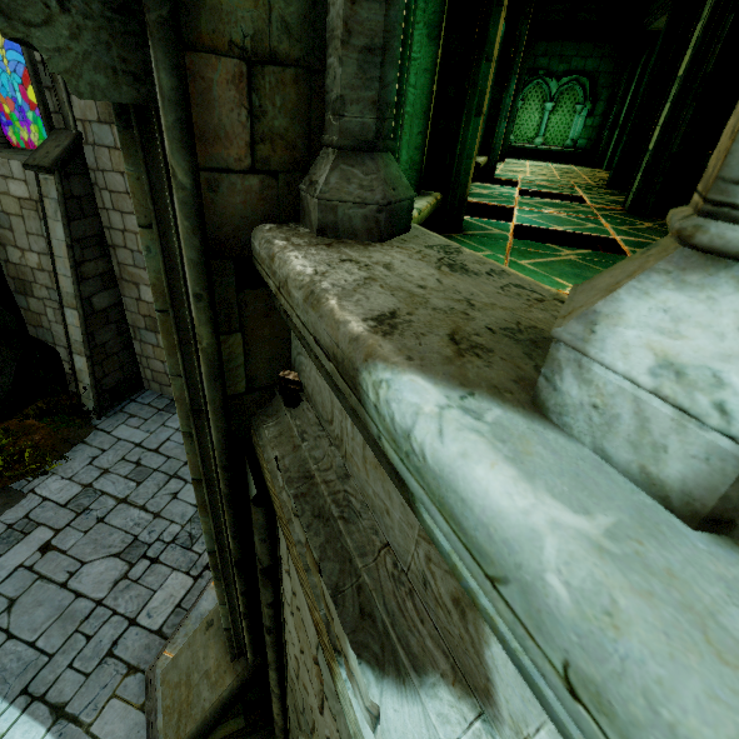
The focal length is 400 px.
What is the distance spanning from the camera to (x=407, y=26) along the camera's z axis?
2032 millimetres

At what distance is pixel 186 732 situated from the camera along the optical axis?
3468 mm

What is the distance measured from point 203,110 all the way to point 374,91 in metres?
0.57

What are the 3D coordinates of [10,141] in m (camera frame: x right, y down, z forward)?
(-8.39, -5.32, 8.95)

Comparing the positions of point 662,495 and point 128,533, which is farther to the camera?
point 128,533

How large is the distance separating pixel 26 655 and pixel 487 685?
26.8ft

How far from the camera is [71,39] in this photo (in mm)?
1047

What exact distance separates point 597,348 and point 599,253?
4002 mm

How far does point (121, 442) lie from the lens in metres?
9.61

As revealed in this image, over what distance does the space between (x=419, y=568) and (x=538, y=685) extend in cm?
52

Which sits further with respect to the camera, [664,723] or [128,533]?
[128,533]

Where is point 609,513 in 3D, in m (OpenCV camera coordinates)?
(0.30, 0.18, 0.51)

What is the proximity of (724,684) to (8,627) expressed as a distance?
30.0ft

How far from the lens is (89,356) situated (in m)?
9.41

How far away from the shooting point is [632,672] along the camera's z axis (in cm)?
39

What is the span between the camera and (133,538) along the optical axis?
7.61m

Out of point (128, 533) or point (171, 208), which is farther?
point (128, 533)

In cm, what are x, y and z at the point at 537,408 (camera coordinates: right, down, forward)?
(28, 6, 69)

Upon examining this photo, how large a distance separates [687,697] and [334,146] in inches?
60.7

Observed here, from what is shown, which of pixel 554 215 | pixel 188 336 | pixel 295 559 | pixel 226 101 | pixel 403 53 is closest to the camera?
pixel 226 101

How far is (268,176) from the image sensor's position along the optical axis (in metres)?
1.47

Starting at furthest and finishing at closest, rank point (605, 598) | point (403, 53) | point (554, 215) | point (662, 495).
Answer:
1. point (554, 215)
2. point (403, 53)
3. point (662, 495)
4. point (605, 598)

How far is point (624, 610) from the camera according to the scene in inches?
16.4
